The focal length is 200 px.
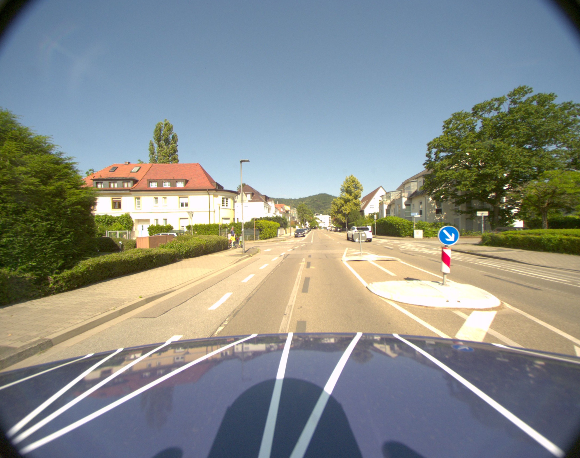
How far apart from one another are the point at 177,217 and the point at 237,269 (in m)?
25.2

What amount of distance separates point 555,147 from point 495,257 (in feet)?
67.8

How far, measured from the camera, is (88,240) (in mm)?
6326

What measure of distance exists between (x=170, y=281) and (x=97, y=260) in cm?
214

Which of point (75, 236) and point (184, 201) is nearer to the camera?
point (75, 236)

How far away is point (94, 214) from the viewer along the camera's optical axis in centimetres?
662

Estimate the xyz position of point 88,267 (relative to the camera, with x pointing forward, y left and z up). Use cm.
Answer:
(544, 540, -96)

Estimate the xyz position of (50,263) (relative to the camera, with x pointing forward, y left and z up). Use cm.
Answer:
(476, 563, -74)

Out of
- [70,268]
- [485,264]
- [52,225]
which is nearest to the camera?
[52,225]

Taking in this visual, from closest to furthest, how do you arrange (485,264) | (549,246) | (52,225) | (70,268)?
(52,225) → (70,268) → (485,264) → (549,246)

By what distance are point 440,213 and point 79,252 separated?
35992 millimetres

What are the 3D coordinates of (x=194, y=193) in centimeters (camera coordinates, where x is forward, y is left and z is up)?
(2909, 1384, 543)

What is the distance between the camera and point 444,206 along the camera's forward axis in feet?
95.3

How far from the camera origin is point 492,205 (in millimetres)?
26959

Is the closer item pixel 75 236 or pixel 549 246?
pixel 75 236

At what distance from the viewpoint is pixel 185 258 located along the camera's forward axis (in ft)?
33.7

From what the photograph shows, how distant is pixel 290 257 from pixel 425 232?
829 inches

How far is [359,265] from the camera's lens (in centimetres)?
771

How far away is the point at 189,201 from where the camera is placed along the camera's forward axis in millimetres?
29117

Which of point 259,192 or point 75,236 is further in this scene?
point 259,192

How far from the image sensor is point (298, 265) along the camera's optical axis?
8.24 metres

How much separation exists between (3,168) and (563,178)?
23.0m

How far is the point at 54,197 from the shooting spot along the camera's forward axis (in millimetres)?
5187
